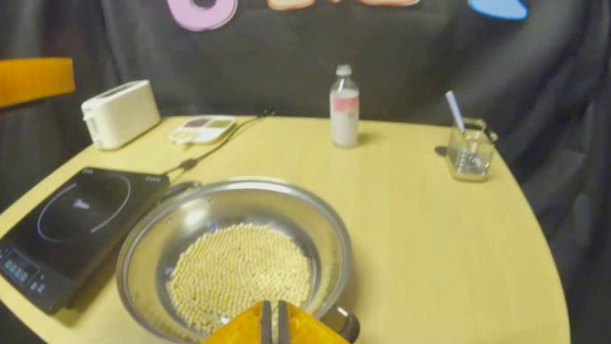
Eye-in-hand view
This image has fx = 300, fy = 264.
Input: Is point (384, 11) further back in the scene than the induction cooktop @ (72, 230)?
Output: Yes.
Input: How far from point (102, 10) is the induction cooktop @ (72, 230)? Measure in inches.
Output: 36.5 in.
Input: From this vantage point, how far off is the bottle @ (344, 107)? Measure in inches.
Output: 23.1 in.
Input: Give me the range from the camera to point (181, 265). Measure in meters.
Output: 0.337 m.
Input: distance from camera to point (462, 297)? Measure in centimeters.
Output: 30.1 cm.
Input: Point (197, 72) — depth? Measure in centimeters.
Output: 79.7 cm.
